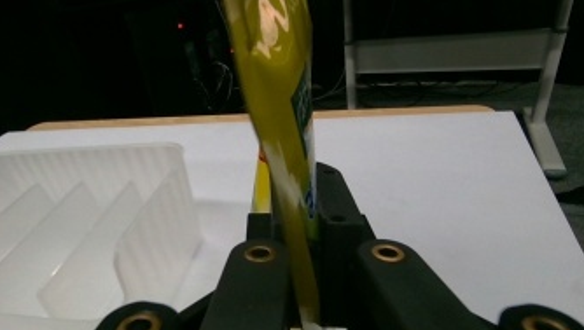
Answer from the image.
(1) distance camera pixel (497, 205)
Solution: Approx. 32.8 cm.
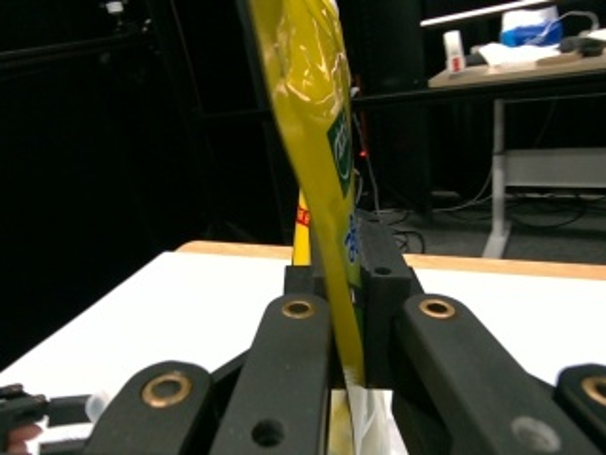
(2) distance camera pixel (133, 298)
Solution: Approx. 60.6 cm.
